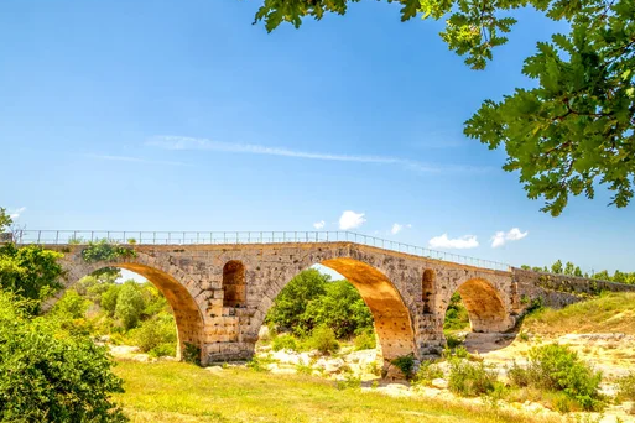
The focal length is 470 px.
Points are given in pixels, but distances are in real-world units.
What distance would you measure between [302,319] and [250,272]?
18088mm

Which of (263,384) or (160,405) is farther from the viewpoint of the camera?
(263,384)

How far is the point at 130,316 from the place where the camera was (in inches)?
1495

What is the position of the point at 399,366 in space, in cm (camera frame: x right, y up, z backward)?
(477, -910, -2745)

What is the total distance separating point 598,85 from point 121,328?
41140 mm

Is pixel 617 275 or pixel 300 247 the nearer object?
pixel 300 247

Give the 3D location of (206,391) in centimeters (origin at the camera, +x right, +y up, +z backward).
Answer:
(-353, -570, -1469)

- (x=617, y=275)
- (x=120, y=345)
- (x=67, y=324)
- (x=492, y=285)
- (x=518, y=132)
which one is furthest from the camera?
(x=617, y=275)

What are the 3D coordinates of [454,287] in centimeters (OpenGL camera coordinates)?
(966, -537, -3309)

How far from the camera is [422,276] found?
31053 mm

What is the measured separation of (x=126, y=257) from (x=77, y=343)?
12147 millimetres

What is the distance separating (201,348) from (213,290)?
2.74 metres

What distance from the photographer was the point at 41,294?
1669 cm

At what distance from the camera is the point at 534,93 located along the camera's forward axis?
2.26 m

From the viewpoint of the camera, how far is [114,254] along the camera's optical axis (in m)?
19.0

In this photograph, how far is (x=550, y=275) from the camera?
43011 mm

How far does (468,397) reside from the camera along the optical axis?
731 inches

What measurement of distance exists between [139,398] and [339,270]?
17.9 metres

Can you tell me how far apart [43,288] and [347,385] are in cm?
1248

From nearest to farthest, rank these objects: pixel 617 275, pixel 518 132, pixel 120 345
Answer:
pixel 518 132, pixel 120 345, pixel 617 275

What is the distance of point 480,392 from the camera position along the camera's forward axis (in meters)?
19.1

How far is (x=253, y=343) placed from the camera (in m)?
22.5

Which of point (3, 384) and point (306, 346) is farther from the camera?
point (306, 346)
